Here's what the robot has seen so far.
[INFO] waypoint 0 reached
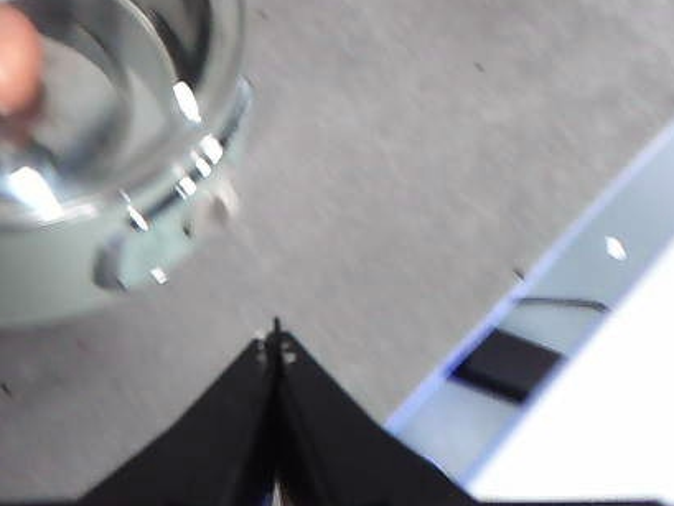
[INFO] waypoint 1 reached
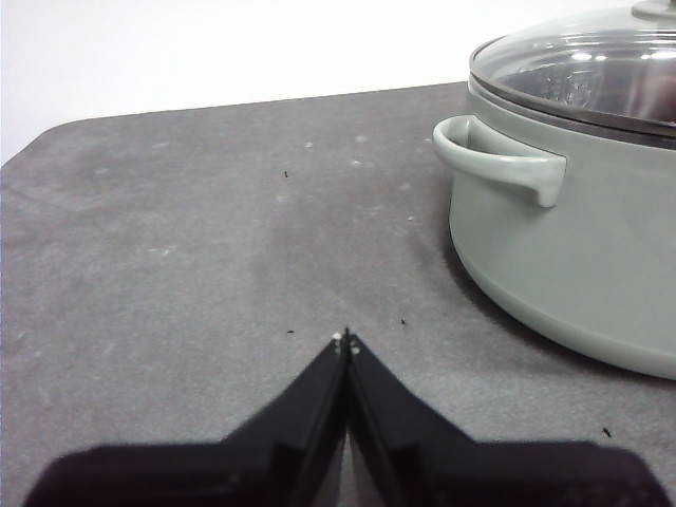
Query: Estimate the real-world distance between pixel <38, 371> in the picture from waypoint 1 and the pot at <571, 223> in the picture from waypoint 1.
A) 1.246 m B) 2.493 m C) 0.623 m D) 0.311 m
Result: D) 0.311 m
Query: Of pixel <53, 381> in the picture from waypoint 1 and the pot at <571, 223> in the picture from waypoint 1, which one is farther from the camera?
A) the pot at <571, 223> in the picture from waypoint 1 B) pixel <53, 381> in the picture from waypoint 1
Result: B) pixel <53, 381> in the picture from waypoint 1
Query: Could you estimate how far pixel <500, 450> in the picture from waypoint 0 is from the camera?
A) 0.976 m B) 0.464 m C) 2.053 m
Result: B) 0.464 m
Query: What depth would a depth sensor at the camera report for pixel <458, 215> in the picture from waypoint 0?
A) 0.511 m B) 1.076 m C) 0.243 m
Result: A) 0.511 m
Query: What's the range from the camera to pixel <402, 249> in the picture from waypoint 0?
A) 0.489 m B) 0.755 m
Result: A) 0.489 m
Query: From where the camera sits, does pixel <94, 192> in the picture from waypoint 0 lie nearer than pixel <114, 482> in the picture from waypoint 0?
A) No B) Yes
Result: A) No
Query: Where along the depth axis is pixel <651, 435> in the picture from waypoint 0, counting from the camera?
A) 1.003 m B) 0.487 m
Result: B) 0.487 m
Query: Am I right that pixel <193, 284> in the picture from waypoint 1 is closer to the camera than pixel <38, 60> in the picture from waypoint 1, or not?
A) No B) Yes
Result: B) Yes
